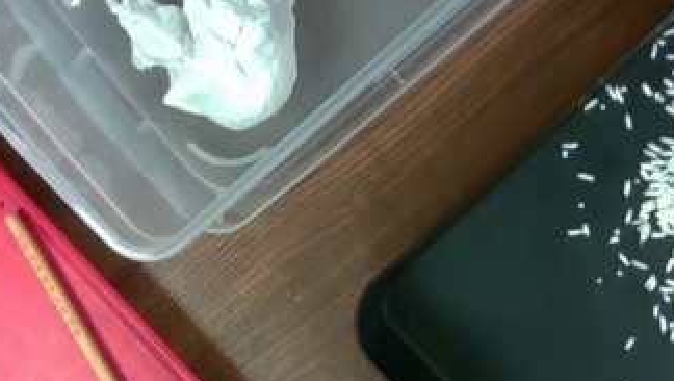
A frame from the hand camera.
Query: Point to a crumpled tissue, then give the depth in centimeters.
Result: (211, 7), 28.5 cm
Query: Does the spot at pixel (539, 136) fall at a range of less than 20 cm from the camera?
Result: no
